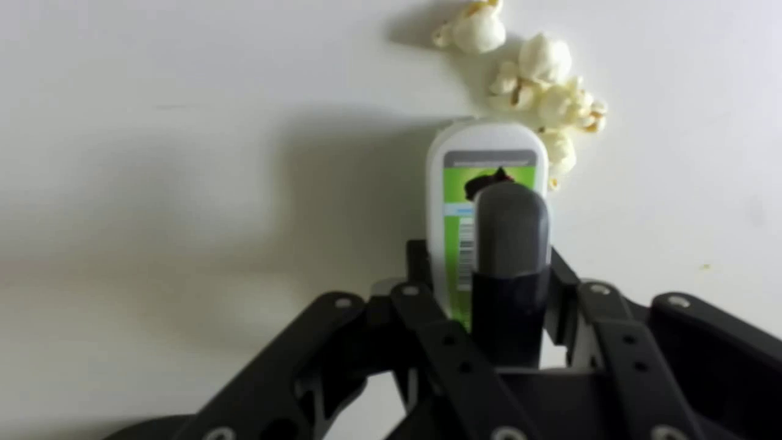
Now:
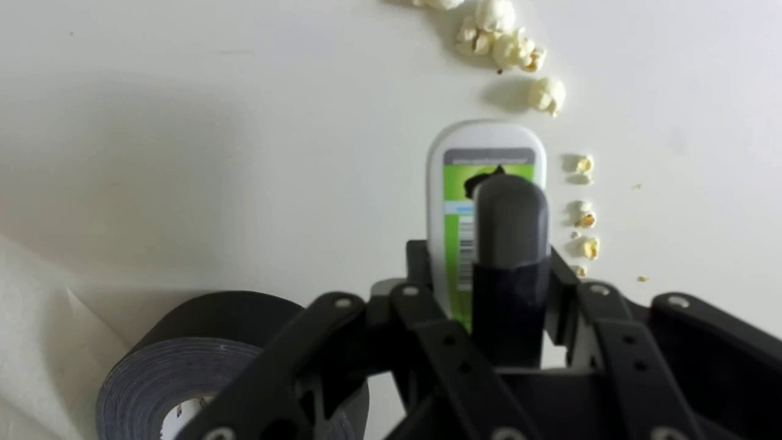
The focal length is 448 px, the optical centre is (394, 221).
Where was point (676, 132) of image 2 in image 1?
[755, 203]
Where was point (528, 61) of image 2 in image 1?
[589, 121]
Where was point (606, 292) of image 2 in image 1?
on the gripper
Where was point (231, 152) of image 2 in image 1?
[179, 237]
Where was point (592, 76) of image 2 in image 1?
[659, 136]
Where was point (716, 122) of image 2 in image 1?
out of view
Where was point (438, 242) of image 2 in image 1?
moved
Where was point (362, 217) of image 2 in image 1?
hidden
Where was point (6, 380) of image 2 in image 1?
out of view
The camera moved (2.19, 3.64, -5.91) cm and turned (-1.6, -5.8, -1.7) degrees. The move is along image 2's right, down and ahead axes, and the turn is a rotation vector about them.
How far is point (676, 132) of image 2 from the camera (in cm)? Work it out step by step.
Match in image 1: (755, 203)
Lens distortion: small
Without the rotation = (755, 203) rotated by (1.6, 5.8, 1.7) degrees = (838, 201)
Parallax in x = 838 - 676 = 162 px
Pixels from centre = 838 - 394 = 444 px
Depth = (focal length × move right - pixels from centre × move ahead) / parallax = (448 × 2.19 - 444 × (-5.91)) / 162 = (981.12 - (-2624.04)) / 162 = 3605.16 / 162 = 22.3 cm
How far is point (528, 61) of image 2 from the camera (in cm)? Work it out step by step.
Match in image 1: (589, 121)
Lens distortion: small
Without the rotation = (589, 121) rotated by (1.6, 5.8, 1.7) degrees = (651, 109)
Parallax in x = 651 - 528 = 123 px
Pixels from centre = 651 - 394 = 257 px
Depth = (focal length × move right - pixels from centre × move ahead) / parallax = (448 × 2.19 - 257 × (-5.91)) / 123 = (981.12 - (-1518.87)) / 123 = 2499.99 / 123 = 20.3 cm
